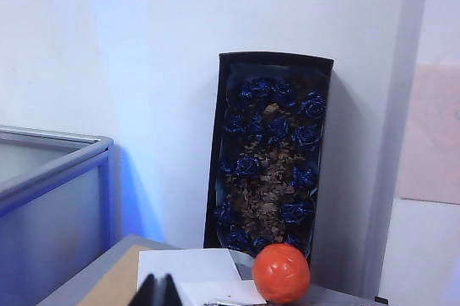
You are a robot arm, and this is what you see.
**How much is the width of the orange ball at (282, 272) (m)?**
Just about 0.077 metres.

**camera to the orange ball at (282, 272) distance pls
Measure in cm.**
Approximately 49.5 centimetres.

